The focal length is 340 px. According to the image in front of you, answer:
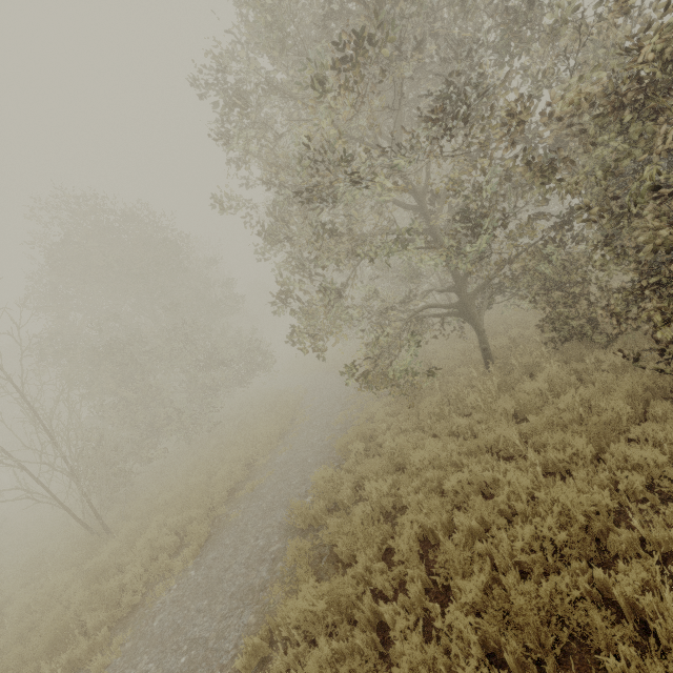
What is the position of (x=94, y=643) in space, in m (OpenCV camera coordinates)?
(-4.54, 5.74, 6.30)

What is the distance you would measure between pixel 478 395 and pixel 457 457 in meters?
1.68

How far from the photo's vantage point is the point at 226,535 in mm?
8273

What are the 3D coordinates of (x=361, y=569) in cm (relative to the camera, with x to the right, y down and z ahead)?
(37, 346, 500)

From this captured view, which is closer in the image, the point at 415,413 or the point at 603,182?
the point at 603,182

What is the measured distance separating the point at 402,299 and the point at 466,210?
6408 millimetres

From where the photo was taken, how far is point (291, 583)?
19.0 ft

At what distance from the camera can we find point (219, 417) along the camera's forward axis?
68.8 feet

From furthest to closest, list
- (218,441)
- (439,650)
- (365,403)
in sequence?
(218,441), (365,403), (439,650)

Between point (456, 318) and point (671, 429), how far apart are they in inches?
254

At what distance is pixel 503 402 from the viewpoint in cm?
725

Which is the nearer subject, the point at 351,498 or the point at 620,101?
the point at 620,101

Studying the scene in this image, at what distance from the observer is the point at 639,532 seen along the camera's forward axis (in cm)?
398

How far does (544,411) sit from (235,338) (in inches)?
773

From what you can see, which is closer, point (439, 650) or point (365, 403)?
point (439, 650)

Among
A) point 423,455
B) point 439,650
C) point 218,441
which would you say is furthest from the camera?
point 218,441

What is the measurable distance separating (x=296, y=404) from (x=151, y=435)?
7103 millimetres

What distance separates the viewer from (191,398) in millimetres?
18641

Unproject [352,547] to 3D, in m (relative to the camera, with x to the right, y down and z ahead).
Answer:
(0.27, 3.53, 5.63)

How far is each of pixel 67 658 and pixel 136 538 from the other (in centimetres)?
253

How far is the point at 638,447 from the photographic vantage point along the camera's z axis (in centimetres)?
455

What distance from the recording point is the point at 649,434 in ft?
16.5

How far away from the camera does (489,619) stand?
11.9 feet
